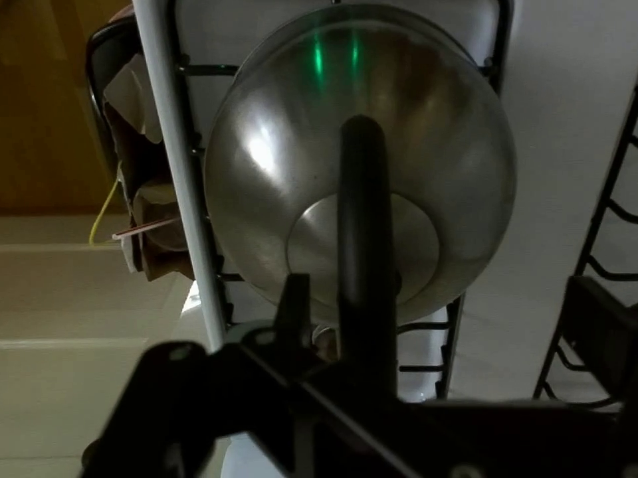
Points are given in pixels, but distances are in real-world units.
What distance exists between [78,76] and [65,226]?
447 mm

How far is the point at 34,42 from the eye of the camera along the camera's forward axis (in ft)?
4.239

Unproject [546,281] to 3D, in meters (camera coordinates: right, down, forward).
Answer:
(0.214, 0.040, 0.449)

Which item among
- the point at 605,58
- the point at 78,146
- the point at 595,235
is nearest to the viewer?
the point at 605,58

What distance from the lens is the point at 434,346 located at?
50.5 cm

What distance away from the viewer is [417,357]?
1.687 feet

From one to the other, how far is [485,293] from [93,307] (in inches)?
39.06

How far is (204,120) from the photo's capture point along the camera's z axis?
0.370 m

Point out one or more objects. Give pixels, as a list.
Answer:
- kettle (452, 153)

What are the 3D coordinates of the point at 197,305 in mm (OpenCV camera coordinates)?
(-231, 128, 943)

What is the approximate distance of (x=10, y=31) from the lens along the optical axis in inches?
50.48

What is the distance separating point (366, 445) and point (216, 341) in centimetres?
43.0

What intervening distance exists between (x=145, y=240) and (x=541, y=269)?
503mm

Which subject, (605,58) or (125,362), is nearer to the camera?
(605,58)

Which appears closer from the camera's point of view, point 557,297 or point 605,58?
point 605,58

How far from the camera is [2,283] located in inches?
50.25

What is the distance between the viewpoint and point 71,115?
1.391 m

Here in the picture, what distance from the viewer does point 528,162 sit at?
1.260ft
